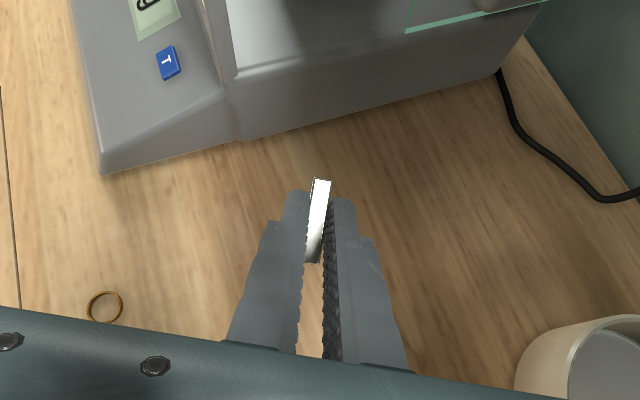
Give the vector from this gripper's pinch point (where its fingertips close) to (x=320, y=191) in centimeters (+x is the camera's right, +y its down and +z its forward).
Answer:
(0.2, -1.2, 0.3)

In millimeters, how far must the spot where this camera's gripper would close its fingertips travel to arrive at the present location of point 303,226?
47

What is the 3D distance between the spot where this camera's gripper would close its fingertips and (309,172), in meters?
0.111

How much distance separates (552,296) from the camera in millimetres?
291

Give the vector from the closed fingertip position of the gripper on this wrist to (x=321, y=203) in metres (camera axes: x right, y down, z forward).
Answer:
(0.002, -0.006, 0.002)

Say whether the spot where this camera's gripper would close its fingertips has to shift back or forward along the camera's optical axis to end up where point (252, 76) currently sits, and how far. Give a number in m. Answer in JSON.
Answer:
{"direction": "forward", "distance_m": 0.037}

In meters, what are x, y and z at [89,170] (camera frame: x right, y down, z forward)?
(-0.171, -0.022, 0.302)

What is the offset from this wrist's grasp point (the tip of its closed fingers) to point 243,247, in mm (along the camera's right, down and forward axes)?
(-53, 26, 80)

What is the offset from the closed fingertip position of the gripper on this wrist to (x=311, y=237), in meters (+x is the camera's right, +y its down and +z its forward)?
(-0.003, 0.011, -0.001)

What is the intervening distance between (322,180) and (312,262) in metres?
0.042

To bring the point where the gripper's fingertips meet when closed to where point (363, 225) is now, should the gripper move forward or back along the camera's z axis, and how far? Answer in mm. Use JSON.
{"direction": "forward", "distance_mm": 93}

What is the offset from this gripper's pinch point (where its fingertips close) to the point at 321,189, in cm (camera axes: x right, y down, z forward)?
(0.2, -1.3, 0.3)

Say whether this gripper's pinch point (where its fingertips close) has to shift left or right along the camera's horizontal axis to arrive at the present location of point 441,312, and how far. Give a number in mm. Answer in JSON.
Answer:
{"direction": "right", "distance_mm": 85}

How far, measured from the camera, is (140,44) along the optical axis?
284mm

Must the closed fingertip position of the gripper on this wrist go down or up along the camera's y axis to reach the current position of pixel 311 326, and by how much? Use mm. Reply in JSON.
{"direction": "down", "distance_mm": 76}

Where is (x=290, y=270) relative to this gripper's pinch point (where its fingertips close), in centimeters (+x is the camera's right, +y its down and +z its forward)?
(-0.8, 1.4, -8.2)

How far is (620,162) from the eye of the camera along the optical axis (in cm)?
33.1

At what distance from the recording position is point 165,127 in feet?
0.869
